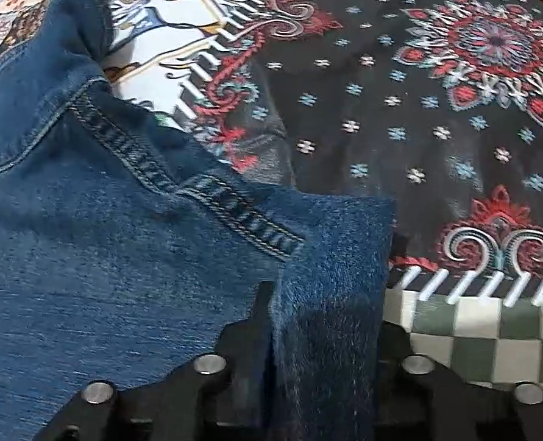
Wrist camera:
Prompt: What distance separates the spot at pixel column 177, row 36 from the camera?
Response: Roughly 18.1 centimetres.

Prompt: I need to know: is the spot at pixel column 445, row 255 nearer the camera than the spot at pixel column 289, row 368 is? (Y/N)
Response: N.

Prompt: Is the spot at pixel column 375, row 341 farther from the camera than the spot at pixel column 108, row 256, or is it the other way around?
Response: The spot at pixel column 108, row 256 is further.

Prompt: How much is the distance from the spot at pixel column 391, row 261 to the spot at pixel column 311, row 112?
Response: Straight line: 7.3 centimetres.

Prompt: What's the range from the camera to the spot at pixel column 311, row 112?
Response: Close to 15.6 centimetres.

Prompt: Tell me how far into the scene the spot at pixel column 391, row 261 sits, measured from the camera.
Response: Approximately 12.4 centimetres.

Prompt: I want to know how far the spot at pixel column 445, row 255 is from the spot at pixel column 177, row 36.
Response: They're about 17.0 centimetres apart.

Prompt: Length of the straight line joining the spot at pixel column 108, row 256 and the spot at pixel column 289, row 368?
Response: Looks like 8.3 centimetres.

